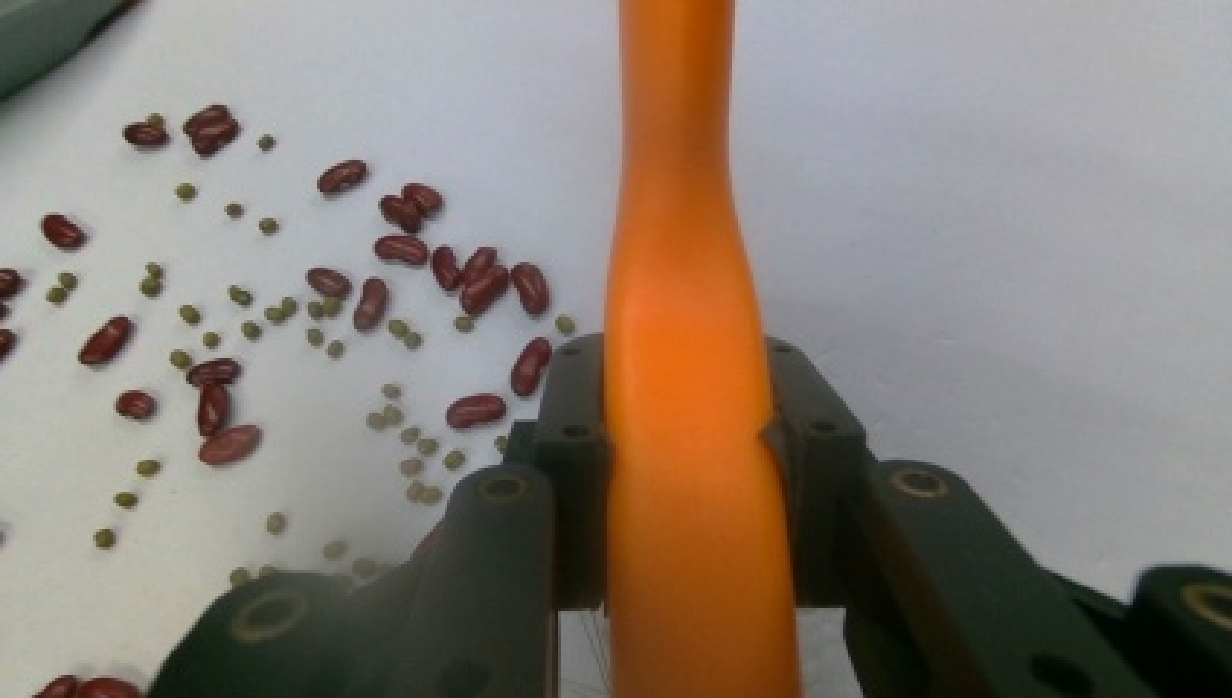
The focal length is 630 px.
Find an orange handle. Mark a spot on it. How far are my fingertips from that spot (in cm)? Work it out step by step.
Where the fingertips would meet: pixel (664, 384), depth ≈ 11.2 cm
Orange handle: pixel (698, 559), depth ≈ 7.2 cm
Ahead = object depth - fingertip depth = 7.2 - 11.2 = -4.0 cm
Right of the fingertips ≈ 0.1 cm
Down from the fingertips ≈ 1.8 cm
Total distance = sqrt(ahead^2 + right^2 + down^2) = sqrt((-4.0)^2 + 0.1^2 + 1.8^2) = 4.4 cm
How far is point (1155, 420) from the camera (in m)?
0.147
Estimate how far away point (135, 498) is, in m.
0.165
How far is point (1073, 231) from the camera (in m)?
0.167
